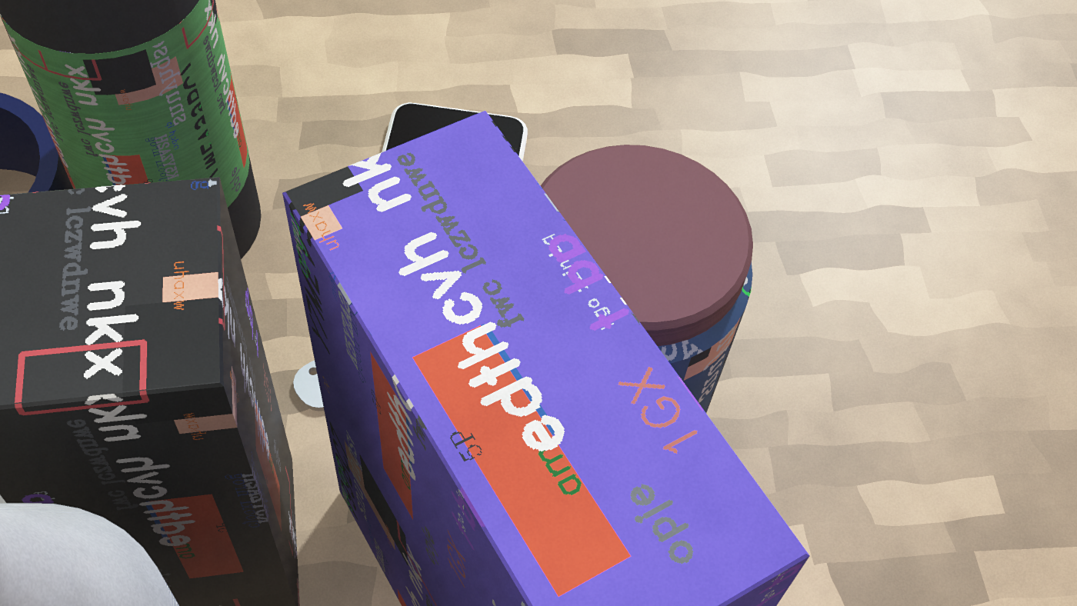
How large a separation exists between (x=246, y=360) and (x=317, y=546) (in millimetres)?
142

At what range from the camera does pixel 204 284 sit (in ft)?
1.097

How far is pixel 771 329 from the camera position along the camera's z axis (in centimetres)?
56.4

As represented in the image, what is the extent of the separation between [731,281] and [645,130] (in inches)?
8.56

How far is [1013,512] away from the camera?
52.2 centimetres

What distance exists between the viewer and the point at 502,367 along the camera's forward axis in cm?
31.2

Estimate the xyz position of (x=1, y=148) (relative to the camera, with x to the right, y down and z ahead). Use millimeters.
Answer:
(-251, -72, 575)

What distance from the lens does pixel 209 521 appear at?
38.8 cm

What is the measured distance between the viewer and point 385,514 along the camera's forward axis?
0.419 metres

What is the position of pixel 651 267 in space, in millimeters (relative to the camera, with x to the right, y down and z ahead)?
(39, -12, 424)

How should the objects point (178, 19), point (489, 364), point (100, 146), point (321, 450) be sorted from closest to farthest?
point (489, 364) < point (178, 19) < point (100, 146) < point (321, 450)

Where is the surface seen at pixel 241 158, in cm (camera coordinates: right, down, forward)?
(-12.8, -6.2, 53.2)

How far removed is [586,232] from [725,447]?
0.143 metres

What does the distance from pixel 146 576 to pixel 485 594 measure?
8.5 cm

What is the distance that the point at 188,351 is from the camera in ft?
1.059

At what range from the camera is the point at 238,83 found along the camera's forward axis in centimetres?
62.5

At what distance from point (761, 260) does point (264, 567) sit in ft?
0.916

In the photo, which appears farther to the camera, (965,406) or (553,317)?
(965,406)

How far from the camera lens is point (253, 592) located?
44.6 cm

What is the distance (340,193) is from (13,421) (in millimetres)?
104

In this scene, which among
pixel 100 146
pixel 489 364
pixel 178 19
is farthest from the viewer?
pixel 100 146

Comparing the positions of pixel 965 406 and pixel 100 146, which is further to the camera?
pixel 965 406
